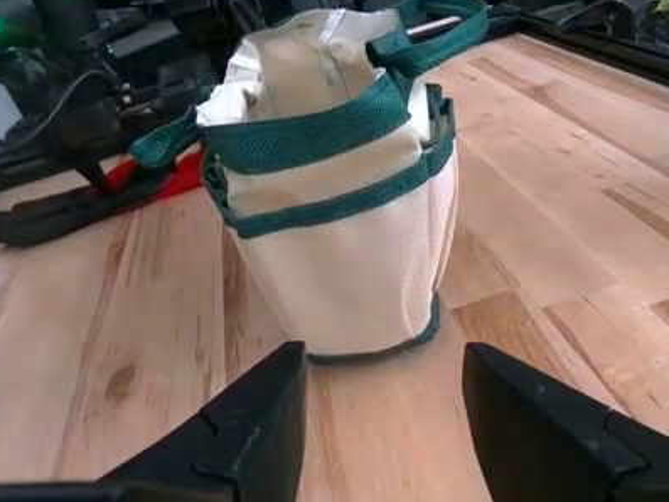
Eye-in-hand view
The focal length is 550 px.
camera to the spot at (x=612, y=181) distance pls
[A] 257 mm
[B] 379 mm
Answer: [B] 379 mm
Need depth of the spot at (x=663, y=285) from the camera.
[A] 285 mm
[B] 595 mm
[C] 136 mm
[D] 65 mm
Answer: [A] 285 mm
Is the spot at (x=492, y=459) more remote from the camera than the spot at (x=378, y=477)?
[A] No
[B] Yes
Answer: [A] No
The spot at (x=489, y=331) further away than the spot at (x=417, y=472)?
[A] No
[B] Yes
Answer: [B] Yes
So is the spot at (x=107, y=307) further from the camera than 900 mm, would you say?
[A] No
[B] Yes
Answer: [A] No
